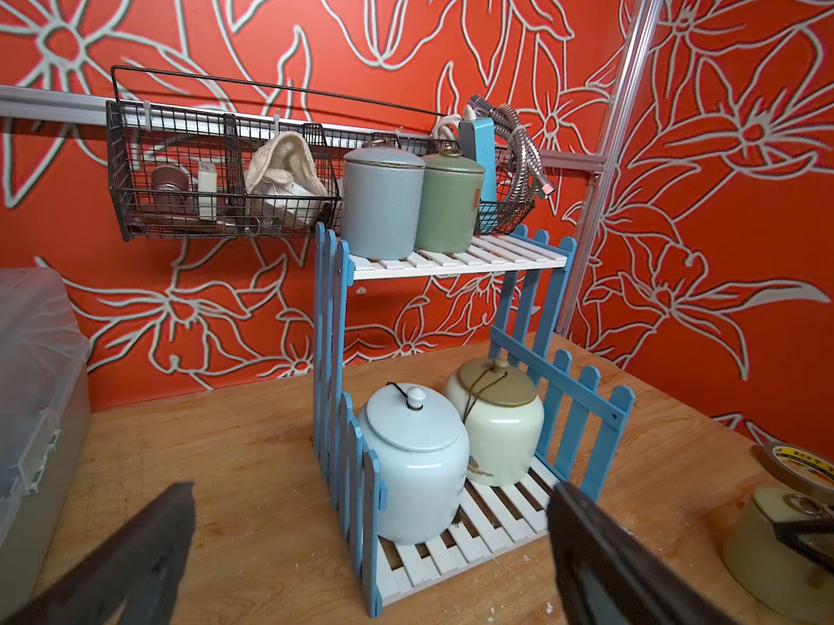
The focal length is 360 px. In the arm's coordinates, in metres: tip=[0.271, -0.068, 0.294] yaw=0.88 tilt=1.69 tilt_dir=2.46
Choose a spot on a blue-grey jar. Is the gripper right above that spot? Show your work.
Blue-grey jar: at (384, 171)
Spot straight below the gripper: below the picture
Gap right in the picture ≈ 0.009 m
Gap up in the picture ≈ 0.251 m
Picture right, in the arm's axes = (cos(yaw), sin(yaw)) = (cos(0.88), sin(0.88)) = (0.637, 0.771)
Picture up, in the arm's axes = (-sin(yaw), cos(yaw)) = (-0.771, 0.637)
Move = gap right × picture right + gap up × picture up = 0.009 × (0.637, 0.771) + 0.251 × (-0.771, 0.637) = (-0.188, 0.167) m
Target = tip + move = (0.271, -0.068) + (-0.188, 0.167) = (0.083, 0.099) m
Distance to move = √((-0.188)² + 0.167²) = 0.251 m
Lined up (within 0.02 m)? 0.251 ≥ 0.02, so no
